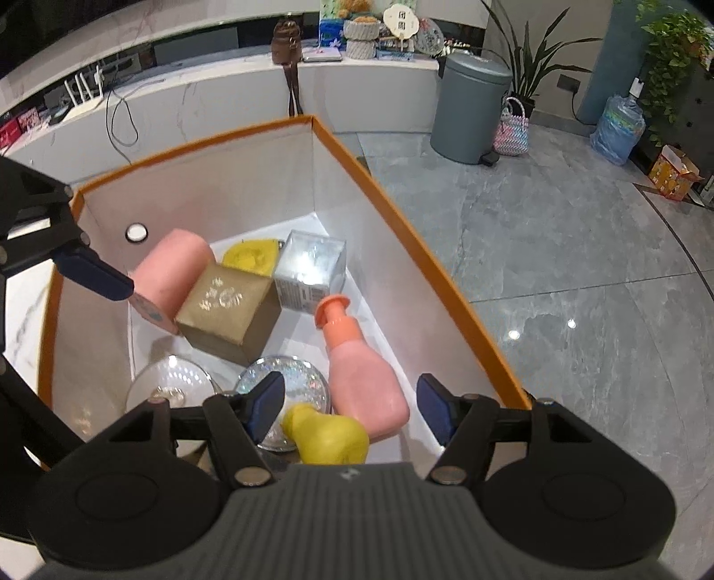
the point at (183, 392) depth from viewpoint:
20.4 cm.
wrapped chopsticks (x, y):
Not in the image.
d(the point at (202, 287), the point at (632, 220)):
166.1 cm.
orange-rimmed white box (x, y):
(402, 250)
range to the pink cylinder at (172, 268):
23.4 cm.
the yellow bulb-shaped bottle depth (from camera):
16.1 cm.
